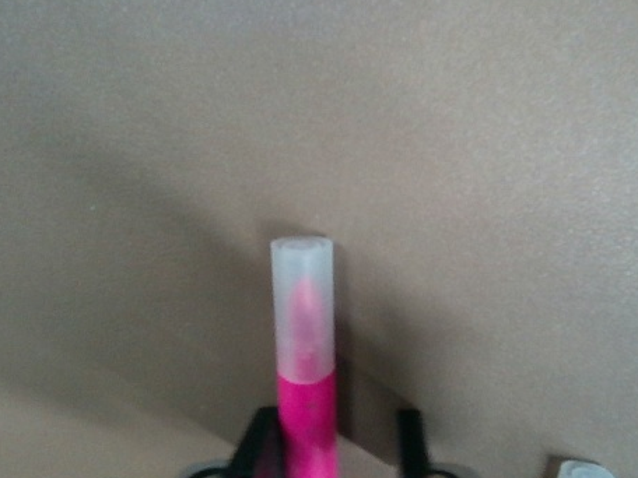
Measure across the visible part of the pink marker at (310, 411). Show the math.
Physical size ≈ 1.5 cm
Edge pixels: (278, 412), (334, 411)
Size in pixels = √((334 − 278)² + (412 − 411)²) = 56 px
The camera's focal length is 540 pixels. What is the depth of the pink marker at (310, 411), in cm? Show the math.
Distance = focal length × physical size ÷ size in pixels = 540 × 1.5 ÷ 56 = 14.5 cm
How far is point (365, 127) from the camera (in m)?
0.131
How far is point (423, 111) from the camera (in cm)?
12.9
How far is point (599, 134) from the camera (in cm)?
12.8
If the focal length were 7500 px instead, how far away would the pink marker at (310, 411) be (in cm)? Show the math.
Distance = focal length × physical size ÷ size in pixels = 7500 × 1.5 ÷ 56 = 200.9 cm
